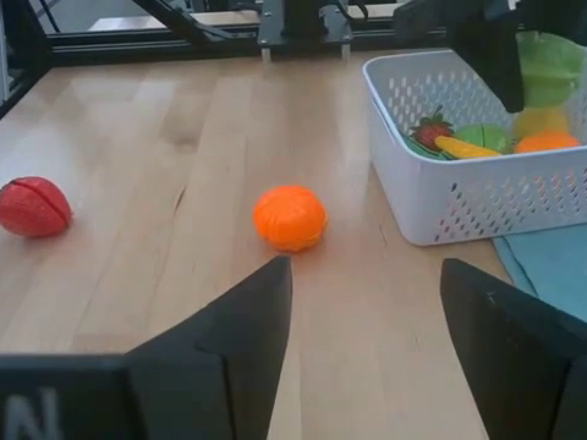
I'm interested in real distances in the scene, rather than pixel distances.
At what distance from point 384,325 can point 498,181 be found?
0.115 metres

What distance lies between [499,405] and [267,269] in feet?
0.189

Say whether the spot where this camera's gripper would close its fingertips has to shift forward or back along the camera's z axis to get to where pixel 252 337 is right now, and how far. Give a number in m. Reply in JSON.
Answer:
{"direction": "back", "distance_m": 0.033}

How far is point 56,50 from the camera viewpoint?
0.560 m

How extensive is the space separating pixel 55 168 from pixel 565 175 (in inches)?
16.88

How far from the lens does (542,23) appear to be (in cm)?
28.5

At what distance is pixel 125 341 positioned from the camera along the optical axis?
257 mm

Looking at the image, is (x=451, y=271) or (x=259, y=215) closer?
(x=451, y=271)

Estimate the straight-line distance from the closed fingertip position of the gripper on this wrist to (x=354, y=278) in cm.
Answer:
17.1

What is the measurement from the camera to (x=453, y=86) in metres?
0.342

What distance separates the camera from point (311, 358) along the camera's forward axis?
0.238m

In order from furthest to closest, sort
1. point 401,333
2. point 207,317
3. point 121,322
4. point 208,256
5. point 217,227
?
point 217,227 > point 208,256 > point 121,322 > point 401,333 > point 207,317

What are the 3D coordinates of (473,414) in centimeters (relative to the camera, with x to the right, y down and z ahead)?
(9.7, 10.5, 20.6)

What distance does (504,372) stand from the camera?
0.240 ft

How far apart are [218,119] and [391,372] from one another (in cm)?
32.3

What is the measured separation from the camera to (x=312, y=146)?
0.391m

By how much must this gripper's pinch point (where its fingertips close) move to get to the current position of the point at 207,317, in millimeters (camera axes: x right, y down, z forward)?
(-35, 0, -35)

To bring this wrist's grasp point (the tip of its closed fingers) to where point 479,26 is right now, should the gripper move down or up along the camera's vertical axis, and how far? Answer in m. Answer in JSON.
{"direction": "up", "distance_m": 0.141}

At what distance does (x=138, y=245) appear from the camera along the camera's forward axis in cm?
31.4

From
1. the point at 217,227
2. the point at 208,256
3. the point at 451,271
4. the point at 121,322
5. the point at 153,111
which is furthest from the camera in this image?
the point at 153,111

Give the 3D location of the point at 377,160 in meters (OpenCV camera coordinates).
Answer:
(0.072, -0.051, 0.337)

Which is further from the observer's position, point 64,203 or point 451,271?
point 64,203

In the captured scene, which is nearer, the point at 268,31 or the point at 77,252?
the point at 77,252

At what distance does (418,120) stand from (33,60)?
51.3 centimetres

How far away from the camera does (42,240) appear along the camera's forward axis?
1.072 feet

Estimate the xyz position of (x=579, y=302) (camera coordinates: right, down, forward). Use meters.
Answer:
(0.184, 0.053, 0.240)

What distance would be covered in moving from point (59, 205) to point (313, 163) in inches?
8.25
